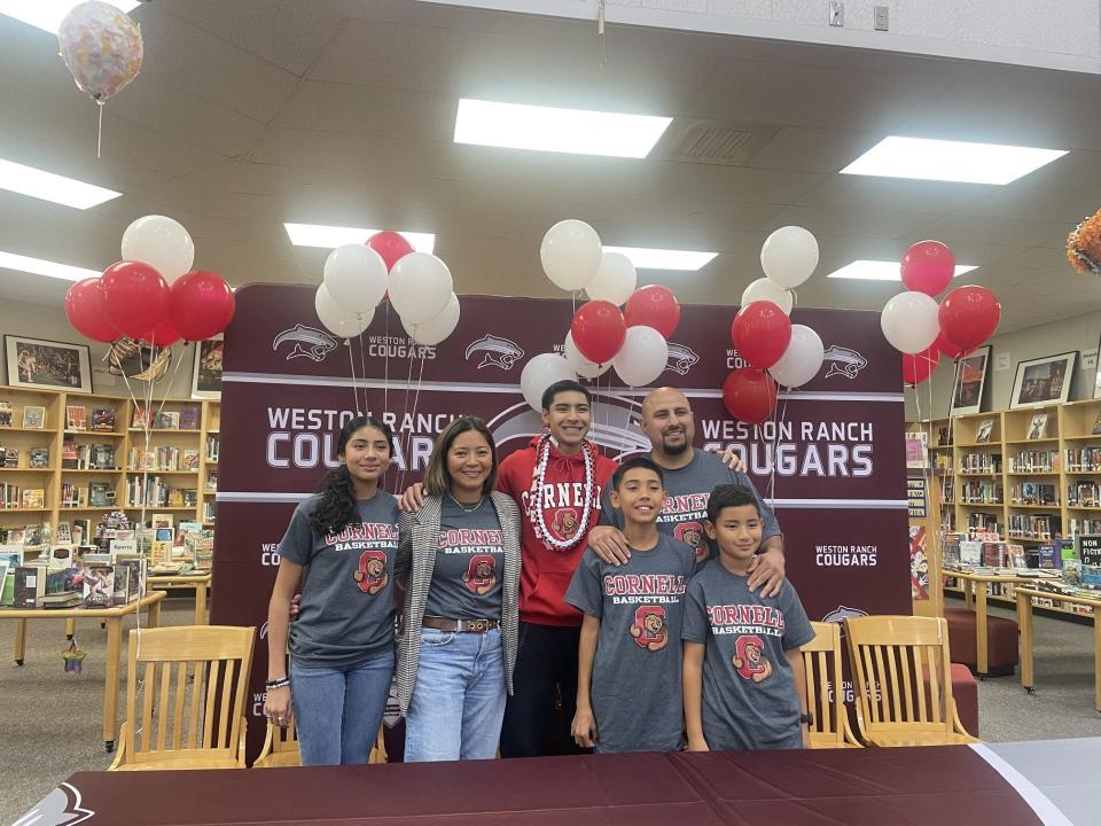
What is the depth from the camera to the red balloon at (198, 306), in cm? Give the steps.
Edge pixels: (202, 270), (202, 341)
Physical size parallel to the image plane ≈ 28.1 cm
Apparent size = 341 − 270 = 71 px
Focal length ≈ 740 px
Depth = focal length × physical size / apparent size = 740 × 28.1 / 71 = 292.9 cm
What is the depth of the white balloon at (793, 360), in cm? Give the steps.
Edge pixels: (814, 330), (785, 387)
Physical size parallel to the image plane ≈ 28.4 cm
Apparent size = √((814 − 785)² + (387 − 330)²) = 64 px
Depth = focal length × physical size / apparent size = 740 × 28.4 / 64 = 328.4 cm
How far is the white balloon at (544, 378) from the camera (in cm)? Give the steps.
Edge pixels: (524, 399), (567, 360)
Physical size parallel to the image plane ≈ 24.6 cm
Apparent size = √((567 − 524)² + (399 − 360)²) = 58 px
Depth = focal length × physical size / apparent size = 740 × 24.6 / 58 = 313.9 cm
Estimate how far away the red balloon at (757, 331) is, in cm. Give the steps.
Edge pixels: (761, 300), (761, 369)
Physical size parallel to the image plane ≈ 29.3 cm
Apparent size = 369 − 300 = 69 px
Depth = focal length × physical size / apparent size = 740 × 29.3 / 69 = 314.2 cm
